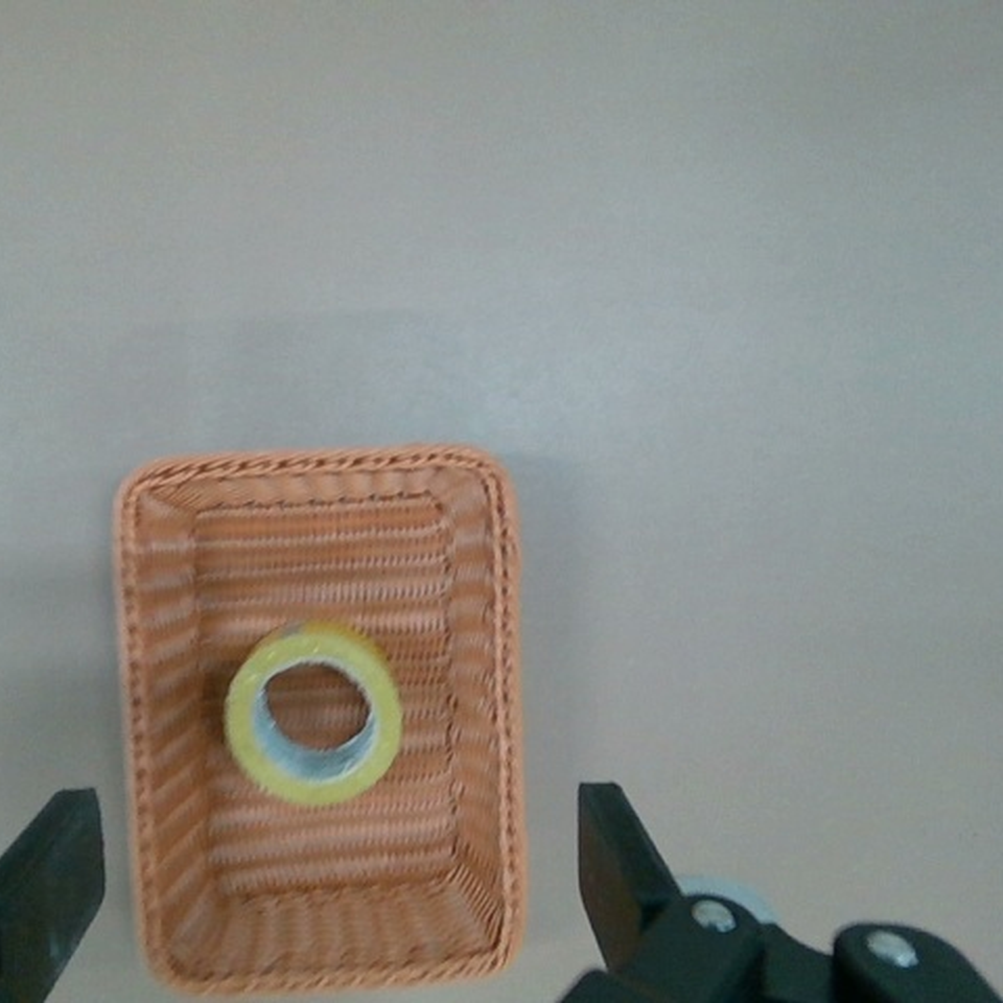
Set the gripper width for the tape at (301, 774): how wide is it?
A. 4 centimetres B. 7 centimetres C. 11 centimetres D. 17 centimetres
C.
Give me the range from the camera to the reddish-brown wicker basket at (391, 887).
A. 56 centimetres B. 16 centimetres C. 30 centimetres
A.
I want to know how far the tape at (301, 774) is from the camera.
A. 108 centimetres B. 75 centimetres C. 36 centimetres D. 52 centimetres
D.
